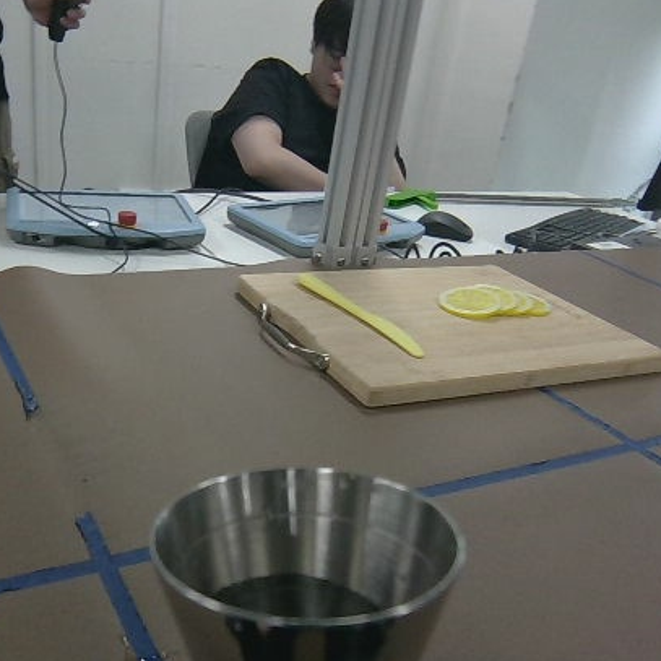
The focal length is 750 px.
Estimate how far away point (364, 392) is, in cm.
55.2
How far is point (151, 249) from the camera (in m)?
1.136
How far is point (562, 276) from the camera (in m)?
0.919
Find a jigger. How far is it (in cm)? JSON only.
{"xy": [307, 577], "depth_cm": 21.5}
